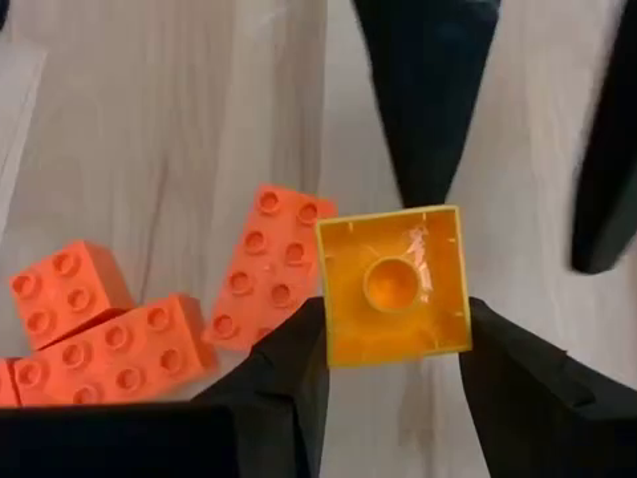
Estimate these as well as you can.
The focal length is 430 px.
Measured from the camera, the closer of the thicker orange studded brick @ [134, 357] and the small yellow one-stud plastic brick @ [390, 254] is the small yellow one-stud plastic brick.
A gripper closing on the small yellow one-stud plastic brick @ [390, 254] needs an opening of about 30 mm.
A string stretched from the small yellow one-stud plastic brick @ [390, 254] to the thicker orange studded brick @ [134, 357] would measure 113 mm.
